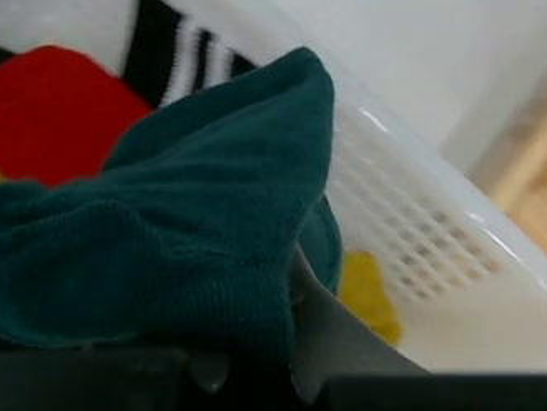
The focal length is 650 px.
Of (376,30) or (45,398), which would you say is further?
(376,30)

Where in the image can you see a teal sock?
(152, 217)

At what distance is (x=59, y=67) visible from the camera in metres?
0.314

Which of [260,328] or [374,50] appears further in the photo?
[374,50]

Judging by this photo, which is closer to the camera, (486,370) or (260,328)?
(486,370)

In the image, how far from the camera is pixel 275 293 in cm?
9.3

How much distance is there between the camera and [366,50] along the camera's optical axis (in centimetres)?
39.8

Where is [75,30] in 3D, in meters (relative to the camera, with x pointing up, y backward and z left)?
(0.094, -0.341, 0.107)

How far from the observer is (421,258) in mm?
318

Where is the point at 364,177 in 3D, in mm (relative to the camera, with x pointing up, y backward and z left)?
(13, -298, -42)

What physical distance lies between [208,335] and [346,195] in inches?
9.15

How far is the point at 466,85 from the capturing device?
0.410 m

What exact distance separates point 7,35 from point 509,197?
280mm

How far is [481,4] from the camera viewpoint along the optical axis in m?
0.424

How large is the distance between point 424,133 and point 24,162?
0.760 feet

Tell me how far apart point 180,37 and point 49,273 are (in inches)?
8.60

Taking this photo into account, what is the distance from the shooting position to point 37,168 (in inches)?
11.48

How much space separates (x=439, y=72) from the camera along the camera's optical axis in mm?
407
